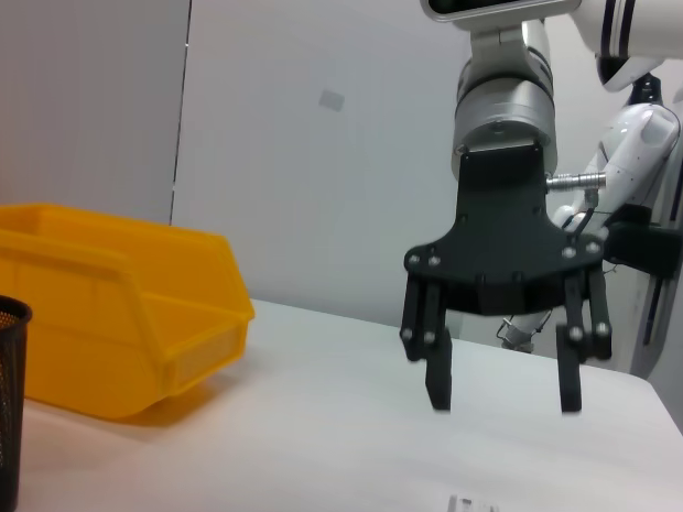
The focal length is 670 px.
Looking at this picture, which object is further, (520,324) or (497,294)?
(520,324)

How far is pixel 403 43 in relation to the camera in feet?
2.64

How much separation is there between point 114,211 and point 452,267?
53.2 cm

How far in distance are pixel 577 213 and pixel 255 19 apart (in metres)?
1.35

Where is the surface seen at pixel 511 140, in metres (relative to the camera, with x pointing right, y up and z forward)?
(0.095, 0.064, 0.375)

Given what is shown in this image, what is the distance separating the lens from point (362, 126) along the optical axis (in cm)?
82.7

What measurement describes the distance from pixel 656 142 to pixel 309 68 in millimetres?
1253

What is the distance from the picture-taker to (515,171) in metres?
0.36

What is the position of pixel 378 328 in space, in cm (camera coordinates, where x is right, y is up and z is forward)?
(4.4, -8.7, 80.2)

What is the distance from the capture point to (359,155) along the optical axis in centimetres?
83.3

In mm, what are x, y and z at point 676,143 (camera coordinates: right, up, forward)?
(915, 307, 1855)

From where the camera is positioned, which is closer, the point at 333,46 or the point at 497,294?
the point at 497,294

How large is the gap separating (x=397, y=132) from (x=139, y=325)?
0.48m

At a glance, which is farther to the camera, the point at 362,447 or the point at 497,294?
the point at 362,447

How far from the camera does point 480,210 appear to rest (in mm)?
359

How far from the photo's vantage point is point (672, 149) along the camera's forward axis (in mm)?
1865

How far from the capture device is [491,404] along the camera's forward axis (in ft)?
1.98

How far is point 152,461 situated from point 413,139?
0.52 meters

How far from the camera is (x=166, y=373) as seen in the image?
0.44 meters

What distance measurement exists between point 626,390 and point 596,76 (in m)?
1.75

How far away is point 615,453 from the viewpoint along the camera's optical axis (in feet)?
1.75

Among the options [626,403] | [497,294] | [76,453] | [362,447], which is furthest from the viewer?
[626,403]

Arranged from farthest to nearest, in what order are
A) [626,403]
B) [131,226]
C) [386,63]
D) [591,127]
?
1. [591,127]
2. [386,63]
3. [626,403]
4. [131,226]
